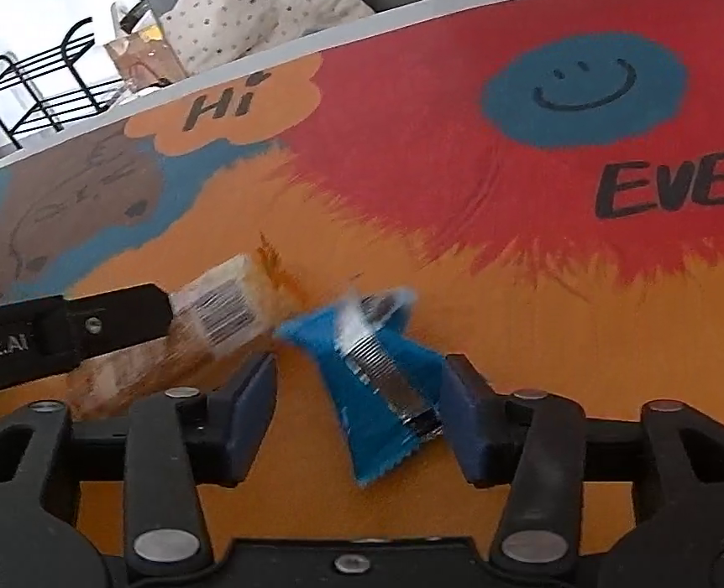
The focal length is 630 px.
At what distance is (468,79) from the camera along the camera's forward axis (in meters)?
0.291

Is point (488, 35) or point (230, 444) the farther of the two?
point (488, 35)

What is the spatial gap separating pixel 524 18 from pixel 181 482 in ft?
1.035

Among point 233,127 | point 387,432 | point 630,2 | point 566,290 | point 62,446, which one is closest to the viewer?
point 62,446

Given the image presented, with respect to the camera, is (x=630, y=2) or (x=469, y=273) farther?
(x=630, y=2)

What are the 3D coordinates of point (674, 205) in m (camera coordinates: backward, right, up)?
(-0.197, 0.108, 0.028)

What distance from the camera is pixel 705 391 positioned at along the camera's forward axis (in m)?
0.153

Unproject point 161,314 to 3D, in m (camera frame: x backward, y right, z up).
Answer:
(-0.187, -0.062, -0.007)

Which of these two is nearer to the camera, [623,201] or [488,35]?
[623,201]

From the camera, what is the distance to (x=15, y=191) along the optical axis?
423 millimetres

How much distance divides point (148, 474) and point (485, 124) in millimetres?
228

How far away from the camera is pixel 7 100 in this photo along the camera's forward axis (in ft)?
7.148

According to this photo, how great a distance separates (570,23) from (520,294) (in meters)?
0.177

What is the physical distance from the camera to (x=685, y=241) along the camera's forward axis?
18.6cm

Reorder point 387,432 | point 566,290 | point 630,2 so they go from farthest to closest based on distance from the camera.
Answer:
point 630,2
point 566,290
point 387,432

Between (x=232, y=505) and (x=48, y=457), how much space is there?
0.399 feet

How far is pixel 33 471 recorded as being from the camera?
0.070 m

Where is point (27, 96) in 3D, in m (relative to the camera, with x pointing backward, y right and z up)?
(-2.202, -1.368, 0.769)

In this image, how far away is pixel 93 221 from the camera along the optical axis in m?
0.337

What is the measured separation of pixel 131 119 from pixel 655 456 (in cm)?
42.2

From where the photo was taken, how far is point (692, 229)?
7.38 inches

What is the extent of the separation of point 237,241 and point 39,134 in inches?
97.46

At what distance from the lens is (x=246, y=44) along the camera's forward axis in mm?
821
